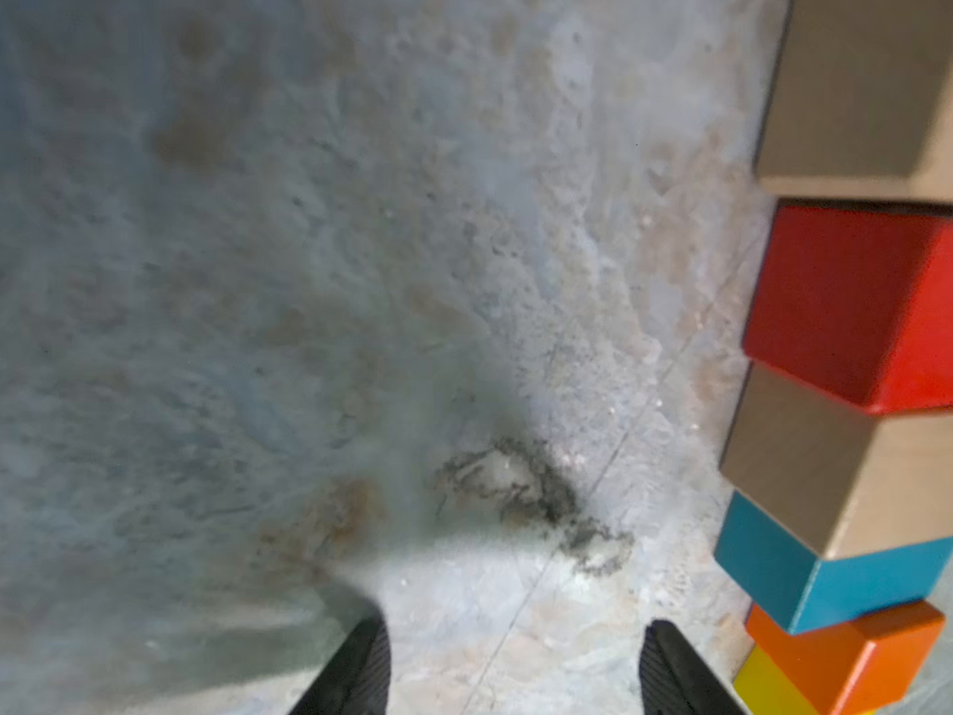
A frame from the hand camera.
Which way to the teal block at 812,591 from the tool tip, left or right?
right

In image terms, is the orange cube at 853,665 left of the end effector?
no

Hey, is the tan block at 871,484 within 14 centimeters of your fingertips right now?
yes

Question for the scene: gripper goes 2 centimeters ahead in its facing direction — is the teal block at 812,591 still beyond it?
no

